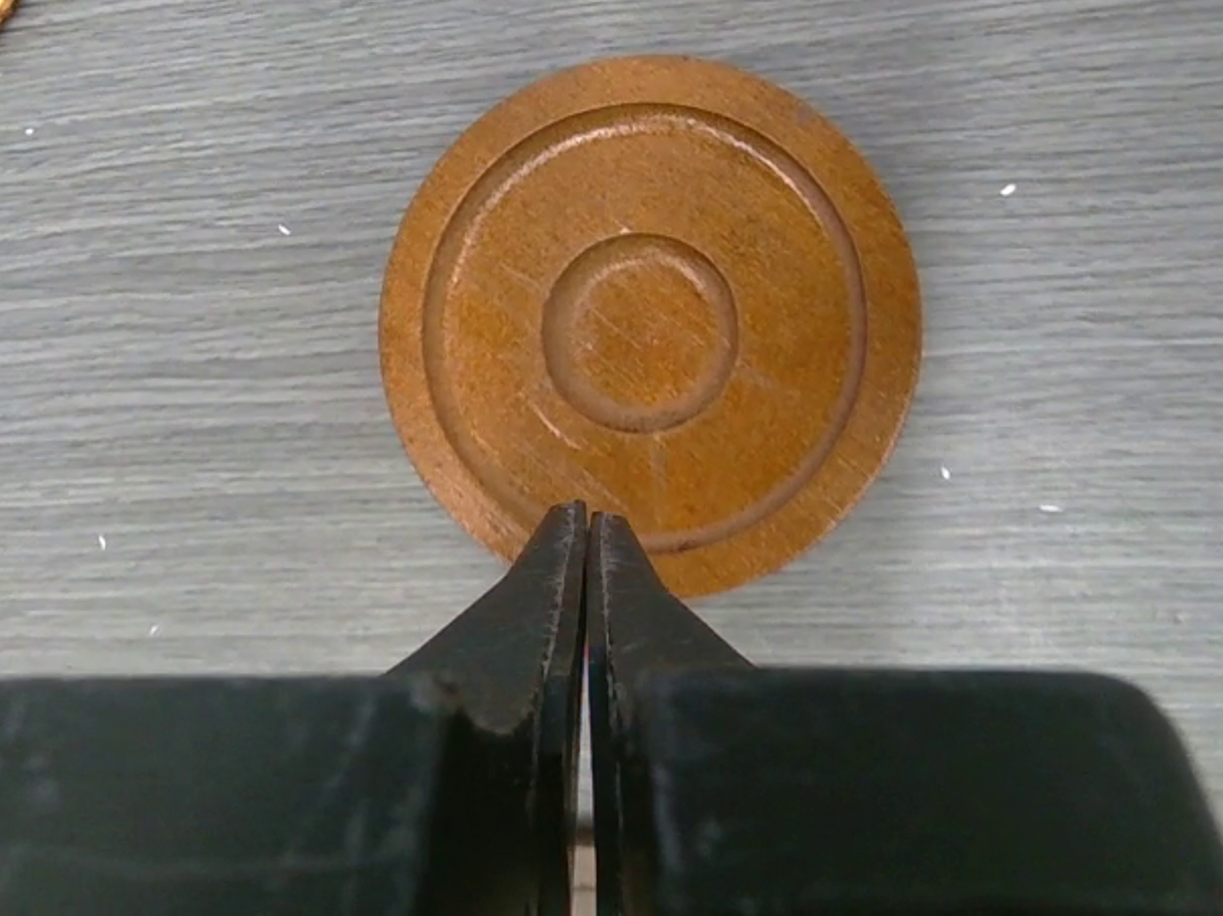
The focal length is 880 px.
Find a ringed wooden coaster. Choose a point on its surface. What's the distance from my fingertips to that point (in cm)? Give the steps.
Where the fingertips would meet: pixel (583, 533), depth ≈ 14.9 cm
Ringed wooden coaster: pixel (651, 338), depth ≈ 17.9 cm
Forward = object depth - fingertip depth = 17.9 - 14.9 = 3.0 cm
Right of the fingertips ≈ 1.3 cm
Down from the fingertips ≈ -3.6 cm
Straight-line distance = √(forward² + right² + down²) = √(3.0² + 1.3² + (-3.6)²) = 4.9 cm
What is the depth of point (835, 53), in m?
0.176
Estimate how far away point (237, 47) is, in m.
0.195
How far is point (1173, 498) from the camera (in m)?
0.172
